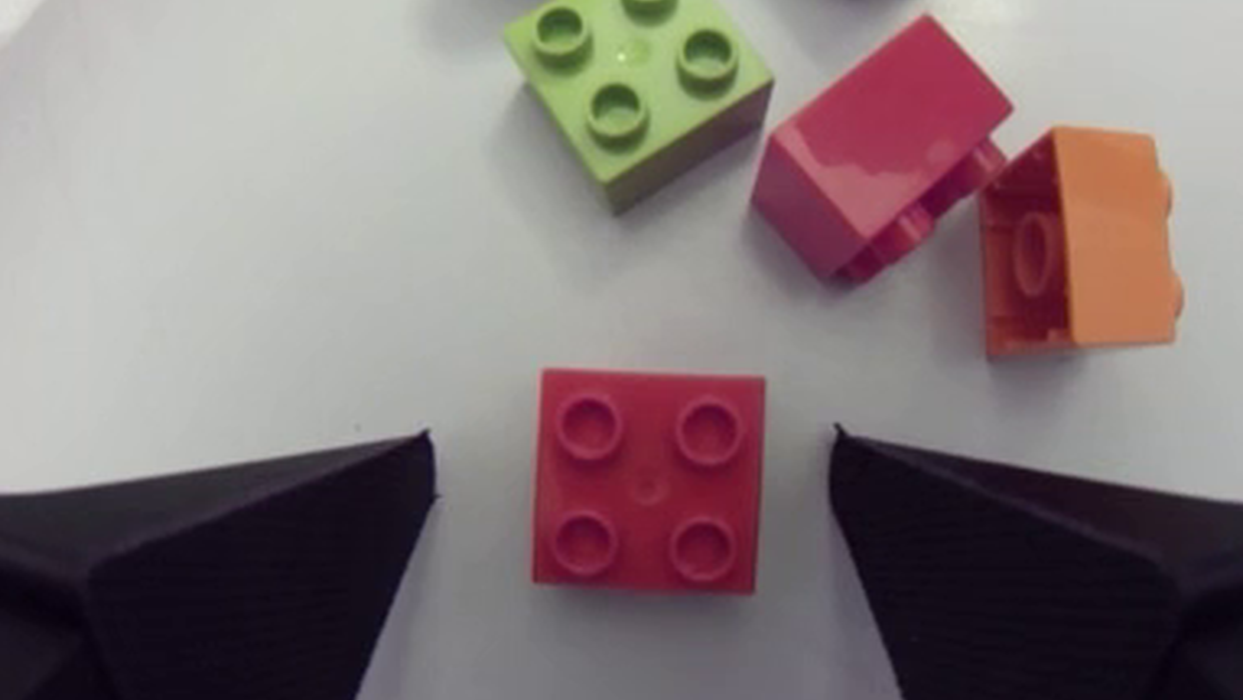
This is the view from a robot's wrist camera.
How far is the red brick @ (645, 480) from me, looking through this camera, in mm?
99 mm
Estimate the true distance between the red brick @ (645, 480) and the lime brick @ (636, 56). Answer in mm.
63 mm
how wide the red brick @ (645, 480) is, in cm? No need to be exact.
3 cm
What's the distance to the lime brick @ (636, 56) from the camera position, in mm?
111 mm
